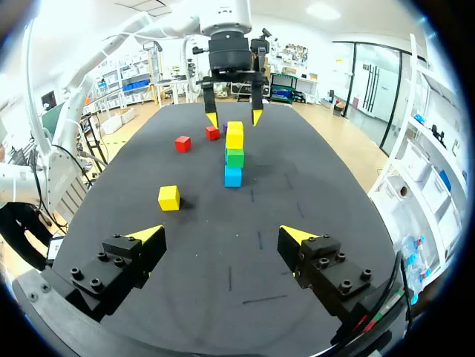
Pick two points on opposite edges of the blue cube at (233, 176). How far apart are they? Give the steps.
Actual size ≈ 3.5 cm
Edges: (233, 168), (233, 187)
Size in the image = 187 - 168 = 19 px
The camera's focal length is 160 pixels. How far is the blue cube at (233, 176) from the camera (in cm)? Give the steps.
Depth = focal length × actual size / size in the image = 160 × 3.5 / 19 = 29.5 cm
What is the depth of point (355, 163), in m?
1.661
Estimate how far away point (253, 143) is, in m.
0.423
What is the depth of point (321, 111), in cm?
329.6
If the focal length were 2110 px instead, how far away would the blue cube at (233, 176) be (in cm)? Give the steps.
Depth = focal length × actual size / size in the image = 2110 × 3.5 / 19 = 388.7 cm
